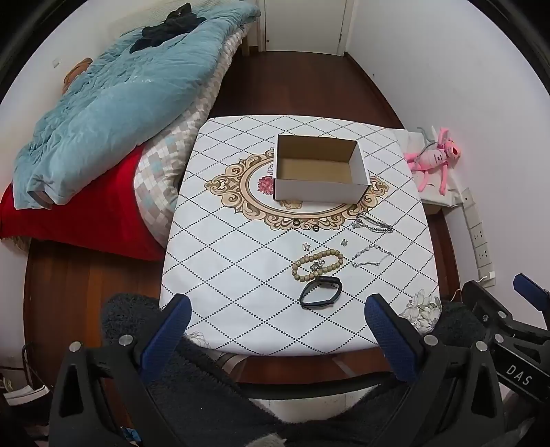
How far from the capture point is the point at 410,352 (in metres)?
0.060

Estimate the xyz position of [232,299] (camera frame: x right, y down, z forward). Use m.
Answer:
(-0.075, 0.112, 0.343)

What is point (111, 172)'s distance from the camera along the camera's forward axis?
36.9 centimetres

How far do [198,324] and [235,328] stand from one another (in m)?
0.067

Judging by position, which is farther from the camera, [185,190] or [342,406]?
[185,190]

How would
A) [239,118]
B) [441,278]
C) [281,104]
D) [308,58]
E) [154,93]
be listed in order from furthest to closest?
[308,58] → [281,104] → [441,278] → [239,118] → [154,93]

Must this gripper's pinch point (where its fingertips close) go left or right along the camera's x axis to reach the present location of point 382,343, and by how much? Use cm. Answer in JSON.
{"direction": "right", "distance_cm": 5.2}

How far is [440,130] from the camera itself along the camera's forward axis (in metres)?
0.675

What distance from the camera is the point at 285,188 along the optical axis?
0.375 meters

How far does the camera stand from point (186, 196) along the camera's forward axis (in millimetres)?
415

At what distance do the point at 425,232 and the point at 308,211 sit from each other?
276mm

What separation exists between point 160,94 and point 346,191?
50.8 cm

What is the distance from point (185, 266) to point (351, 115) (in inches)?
53.23

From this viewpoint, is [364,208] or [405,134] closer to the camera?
[364,208]

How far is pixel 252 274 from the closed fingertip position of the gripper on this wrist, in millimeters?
236

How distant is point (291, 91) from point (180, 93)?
43.59 inches

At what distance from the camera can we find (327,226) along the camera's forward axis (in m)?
0.395

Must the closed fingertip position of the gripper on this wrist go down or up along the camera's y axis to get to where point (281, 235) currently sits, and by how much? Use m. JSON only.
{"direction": "up", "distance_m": 0.032}

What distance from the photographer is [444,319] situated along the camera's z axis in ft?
1.007

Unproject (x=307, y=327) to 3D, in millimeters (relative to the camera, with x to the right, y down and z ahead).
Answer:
(53, 156, 327)

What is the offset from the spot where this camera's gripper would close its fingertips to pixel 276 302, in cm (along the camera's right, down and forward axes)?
(0.1, 8.0, 21.2)

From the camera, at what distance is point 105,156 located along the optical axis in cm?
32.8

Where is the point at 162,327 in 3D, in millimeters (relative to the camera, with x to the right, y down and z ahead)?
(-48, 40, 74)

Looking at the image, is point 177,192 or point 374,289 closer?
point 374,289

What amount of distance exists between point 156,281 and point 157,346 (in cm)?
87.6

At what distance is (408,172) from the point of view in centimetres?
45.3

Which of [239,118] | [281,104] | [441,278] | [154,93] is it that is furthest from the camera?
[281,104]
